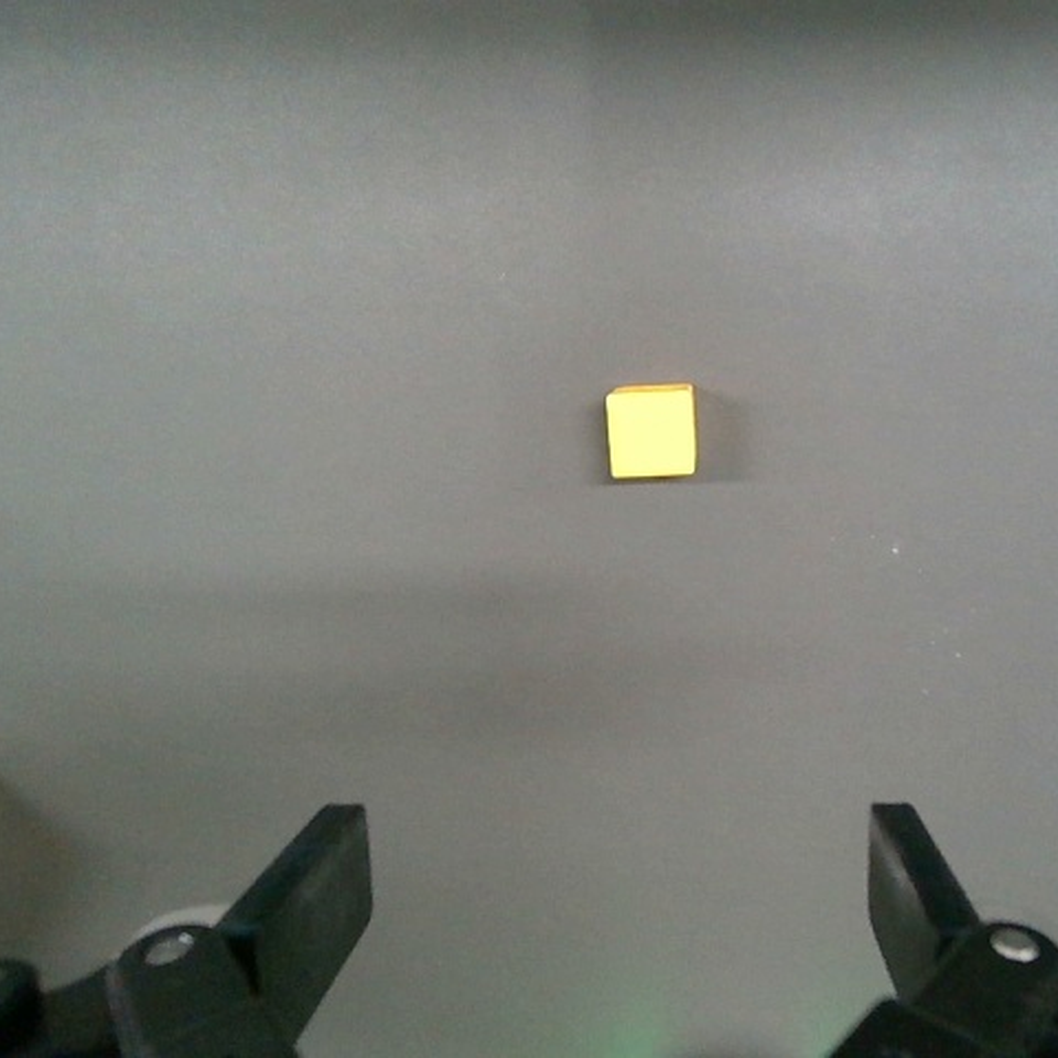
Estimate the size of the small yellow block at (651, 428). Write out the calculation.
Actual span ≈ 5.4 cm
Endpoints: (649, 387), (654, 477)
Span in the image = sqrt((654 - 649)^2 + (477 - 387)^2) = 90 px
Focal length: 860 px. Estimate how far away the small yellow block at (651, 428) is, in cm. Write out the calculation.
Distance = focal length * actual span / span in the image = 860 * 5.4 / 90 = 51.6 cm
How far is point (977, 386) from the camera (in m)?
0.540
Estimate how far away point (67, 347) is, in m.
0.564
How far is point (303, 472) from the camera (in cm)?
57.5
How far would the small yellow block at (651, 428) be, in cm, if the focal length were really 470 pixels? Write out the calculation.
Distance = focal length * actual span / span in the image = 470 * 5.4 / 90 = 28.2 cm
